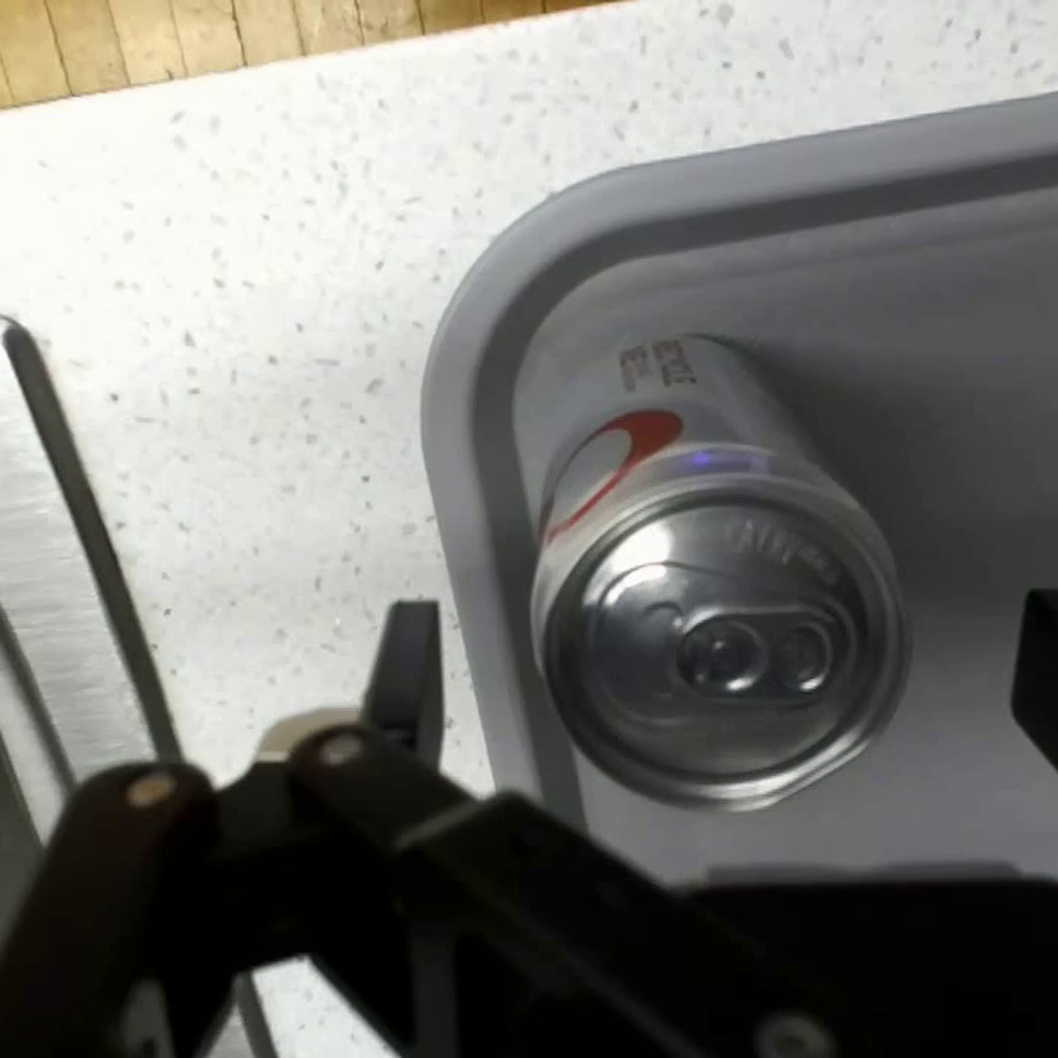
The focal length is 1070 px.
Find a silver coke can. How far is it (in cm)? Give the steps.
Location: (717, 604)
Edges: (530, 618), (879, 530)
Apparent span = √((879 - 530)² + (618 - 530)²) = 360 px
Physical span ≈ 5.3 cm
Depth = focal length × physical span / apparent span = 1070 × 5.3 / 360 = 15.8 cm
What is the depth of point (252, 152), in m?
0.24
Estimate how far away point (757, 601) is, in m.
0.15
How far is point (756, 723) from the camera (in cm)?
16.3
